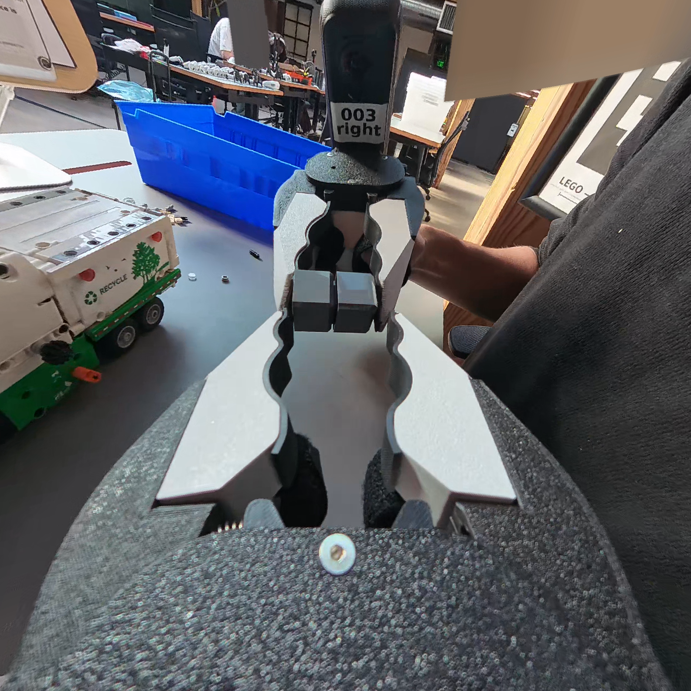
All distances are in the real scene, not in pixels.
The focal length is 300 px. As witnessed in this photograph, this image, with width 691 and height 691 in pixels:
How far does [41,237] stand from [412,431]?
0.23 meters

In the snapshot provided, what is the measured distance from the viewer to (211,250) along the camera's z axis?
1.246 ft

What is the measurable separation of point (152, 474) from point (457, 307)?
2.819ft

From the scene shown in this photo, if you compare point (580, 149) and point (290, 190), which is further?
point (580, 149)

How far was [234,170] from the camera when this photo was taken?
1.354 ft

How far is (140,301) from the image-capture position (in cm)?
22.4

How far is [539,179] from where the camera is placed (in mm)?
552

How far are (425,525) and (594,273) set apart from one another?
21.6 centimetres

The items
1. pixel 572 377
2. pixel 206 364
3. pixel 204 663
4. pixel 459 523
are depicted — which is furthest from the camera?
pixel 206 364

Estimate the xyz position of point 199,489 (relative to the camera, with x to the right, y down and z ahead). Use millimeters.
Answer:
(-31, 30, 62)

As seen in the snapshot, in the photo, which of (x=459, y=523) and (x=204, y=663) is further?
(x=459, y=523)

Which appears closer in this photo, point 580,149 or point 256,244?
point 256,244

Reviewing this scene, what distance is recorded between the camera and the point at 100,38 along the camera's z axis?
111.54 inches

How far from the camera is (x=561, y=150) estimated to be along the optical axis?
51.6 centimetres

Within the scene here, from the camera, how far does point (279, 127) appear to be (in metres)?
4.20

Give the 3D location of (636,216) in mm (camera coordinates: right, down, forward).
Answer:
(173, -77, 180)

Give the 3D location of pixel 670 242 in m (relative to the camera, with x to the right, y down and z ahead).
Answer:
(0.170, -0.054, 0.158)

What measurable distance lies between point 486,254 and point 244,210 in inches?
13.72

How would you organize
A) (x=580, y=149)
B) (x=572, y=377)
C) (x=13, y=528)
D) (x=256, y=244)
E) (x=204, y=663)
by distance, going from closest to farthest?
(x=204, y=663), (x=13, y=528), (x=572, y=377), (x=256, y=244), (x=580, y=149)

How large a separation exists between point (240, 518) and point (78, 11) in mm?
4910

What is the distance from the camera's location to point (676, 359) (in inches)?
5.50

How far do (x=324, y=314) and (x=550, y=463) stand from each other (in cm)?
10.2

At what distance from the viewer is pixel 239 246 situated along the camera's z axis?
15.93 inches
